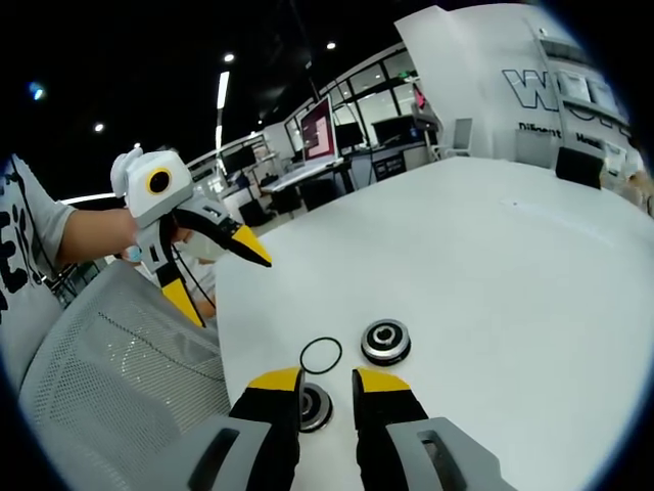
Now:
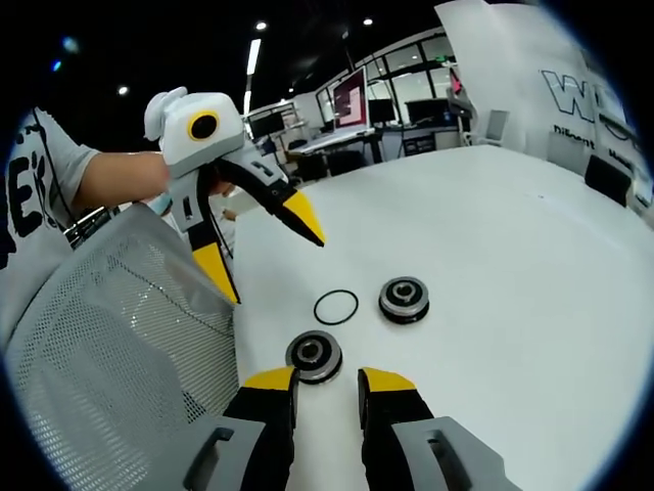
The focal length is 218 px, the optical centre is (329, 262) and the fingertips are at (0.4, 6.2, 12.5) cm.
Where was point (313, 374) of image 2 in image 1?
[307, 425]
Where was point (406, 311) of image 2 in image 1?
[389, 354]
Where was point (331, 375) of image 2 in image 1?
[324, 422]
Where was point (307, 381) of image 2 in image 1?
[302, 430]
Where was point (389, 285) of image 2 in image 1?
[370, 330]
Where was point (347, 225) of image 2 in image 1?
[324, 265]
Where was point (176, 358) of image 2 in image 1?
[174, 408]
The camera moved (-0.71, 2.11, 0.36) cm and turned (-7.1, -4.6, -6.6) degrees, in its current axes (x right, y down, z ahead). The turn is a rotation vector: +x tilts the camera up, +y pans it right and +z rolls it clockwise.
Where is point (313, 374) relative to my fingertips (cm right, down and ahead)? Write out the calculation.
Match in image 1: (307, 425)
Lens distortion: too large to triangulate
Depth by eye ~ 13.5 cm
Right of the camera ~ -1.1 cm
Down from the camera ~ 7.7 cm
Offset = (right, down, depth) - fingertips = (-1.1, 7.7, 13.5) - (0.4, 6.2, 12.5) = (-1.5, 1.5, 1.0) cm
If I closed now, would that point be between the fingertips? maybe
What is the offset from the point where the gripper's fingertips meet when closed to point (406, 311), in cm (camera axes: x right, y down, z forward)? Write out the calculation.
Match in image 1: (389, 354)
Lens distortion: too large to triangulate
Depth by eye ~ 15.7 cm
Right of the camera ~ 5.9 cm
Down from the camera ~ 3.7 cm
Offset = (right, down, depth) - fingertips = (5.9, 3.7, 15.7) - (0.4, 6.2, 12.5) = (5.5, -2.5, 3.2) cm
If I closed now, would that point be between the fingertips? no
